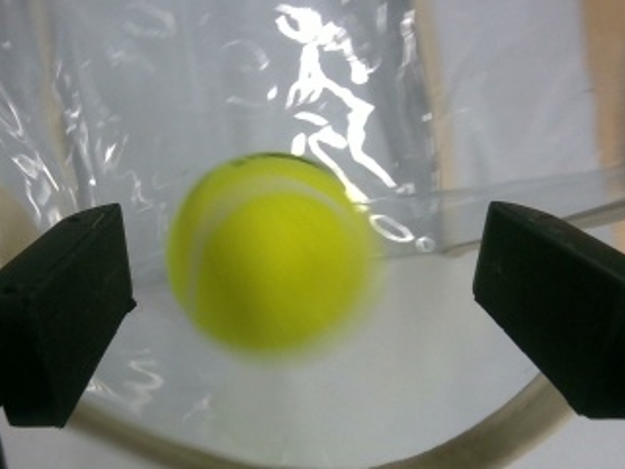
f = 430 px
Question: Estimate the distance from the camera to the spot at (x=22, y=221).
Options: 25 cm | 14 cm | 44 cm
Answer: 25 cm

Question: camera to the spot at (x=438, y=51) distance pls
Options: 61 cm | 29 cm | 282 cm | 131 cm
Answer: 29 cm

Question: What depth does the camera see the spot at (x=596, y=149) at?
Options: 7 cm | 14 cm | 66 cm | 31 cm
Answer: 31 cm

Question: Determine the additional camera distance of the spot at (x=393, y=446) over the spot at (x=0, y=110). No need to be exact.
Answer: 4 cm

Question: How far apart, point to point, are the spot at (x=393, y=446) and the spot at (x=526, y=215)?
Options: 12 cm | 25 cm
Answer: 25 cm

